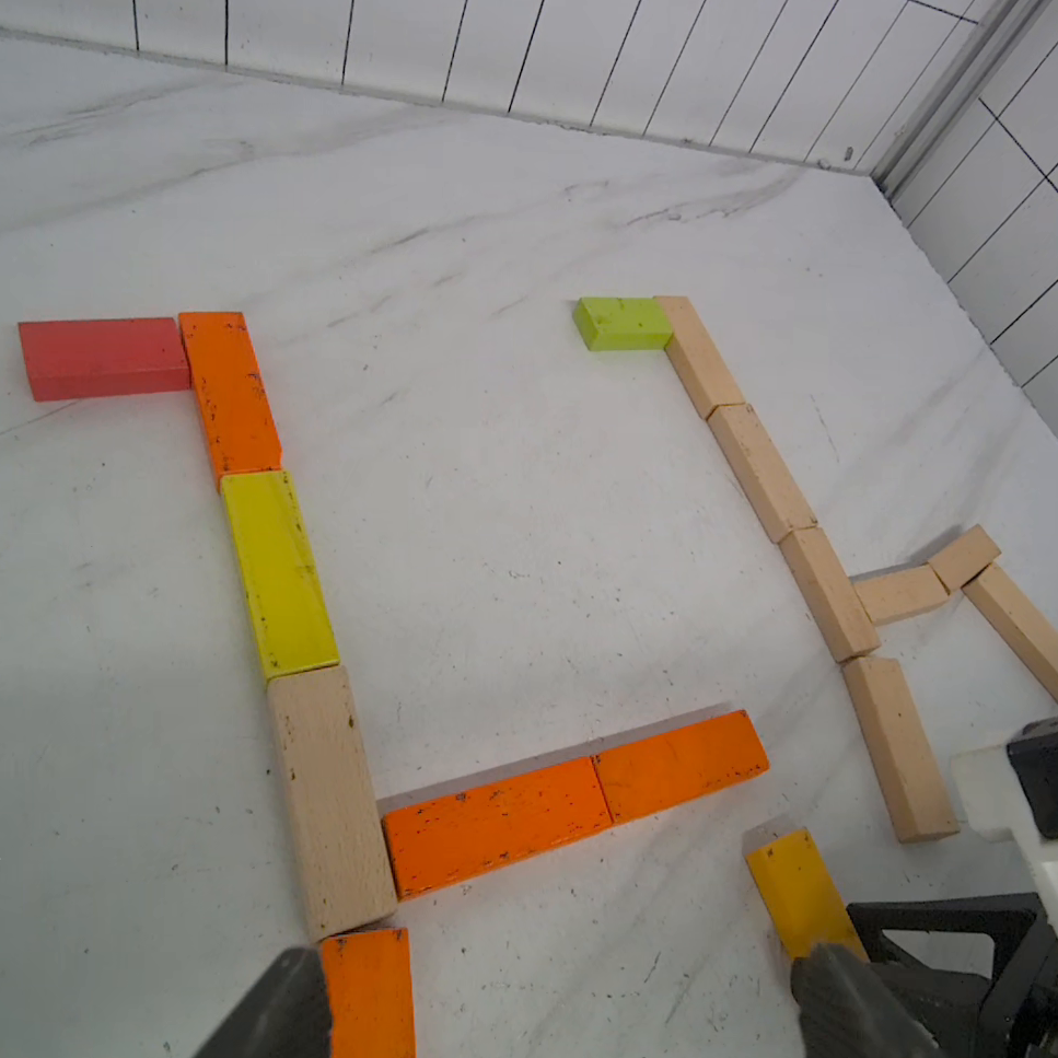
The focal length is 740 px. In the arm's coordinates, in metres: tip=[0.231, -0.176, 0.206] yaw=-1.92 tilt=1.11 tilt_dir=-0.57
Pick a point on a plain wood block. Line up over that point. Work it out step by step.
Plain wood block: at (341, 861)
Where the gripper would land: (322, 1050)
Error right in the picture ≈ -0.004 m
Error up in the picture ≈ 0.052 m
Picture right, in the arm's axes = (cos(yaw), sin(yaw)) = (cos(-1.92), sin(-1.92)) = (-0.342, -0.940)
Picture up, in the arm's axes = (-sin(yaw), cos(yaw)) = (0.940, -0.342)
Move = error right × picture right + error up × picture up = -0.004 × (-0.342, -0.940) + 0.052 × (0.940, -0.342) = (0.050, -0.014) m
Target = tip + move = (0.231, -0.176) + (0.050, -0.014) = (0.281, -0.190) m
Distance to move = √(0.050² + (-0.014)²) = 0.052 m
Lined up before moving (within 0.02 m)? 0.052 ≥ 0.02, so no
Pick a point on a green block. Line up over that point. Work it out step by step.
Green block: at (618, 323)
Where the gripper would land: (322, 1050)
Error right in the picture ≈ 0.118 m
Error up in the picture ≈ 0.362 m
Picture right, in the arm's axes = (cos(yaw), sin(yaw)) = (cos(-1.92), sin(-1.92)) = (-0.342, -0.940)
Picture up, in the arm's axes = (-sin(yaw), cos(yaw)) = (0.940, -0.342)
Move = error right × picture right + error up × picture up = 0.118 × (-0.342, -0.940) + 0.362 × (0.940, -0.342) = (0.300, -0.235) m
Target = tip + move = (0.231, -0.176) + (0.300, -0.235) = (0.531, -0.411) m
Distance to move = √(0.300² + (-0.235)²) = 0.381 m
Lined up before moving (within 0.02 m)? 0.381 ≥ 0.02, so no
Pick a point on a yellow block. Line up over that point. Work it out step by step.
Yellow block: at (290, 624)
Where the gripper would land: (322, 1050)
Error right in the picture ≈ -0.036 m
Error up in the picture ≈ 0.132 m
Picture right, in the arm's axes = (cos(yaw), sin(yaw)) = (cos(-1.92), sin(-1.92)) = (-0.342, -0.940)
Picture up, in the arm's axes = (-sin(yaw), cos(yaw)) = (0.940, -0.342)
Move = error right × picture right + error up × picture up = -0.036 × (-0.342, -0.940) + 0.132 × (0.940, -0.342) = (0.136, -0.011) m
Target = tip + move = (0.231, -0.176) + (0.136, -0.011) = (0.367, -0.187) m
Distance to move = √(0.136² + (-0.011)²) = 0.136 m
Lined up before moving (within 0.02 m)? 0.136 ≥ 0.02, so no
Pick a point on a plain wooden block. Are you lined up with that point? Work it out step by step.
Plain wooden block: at (918, 801)
Where the gripper would land: (322, 1050)
Error right in the picture ≈ 0.272 m
Error up in the picture ≈ 0.101 m
Picture right, in the arm's axes = (cos(yaw), sin(yaw)) = (cos(-1.92), sin(-1.92)) = (-0.342, -0.940)
Picture up, in the arm's axes = (-sin(yaw), cos(yaw)) = (0.940, -0.342)
Move = error right × picture right + error up × picture up = 0.272 × (-0.342, -0.940) + 0.101 × (0.940, -0.342) = (0.002, -0.290) m
Target = tip + move = (0.231, -0.176) + (0.002, -0.290) = (0.233, -0.466) m
Distance to move = √(0.002² + (-0.290)²) = 0.290 m
Lined up (within 0.02 m)? 0.290 ≥ 0.02, so no
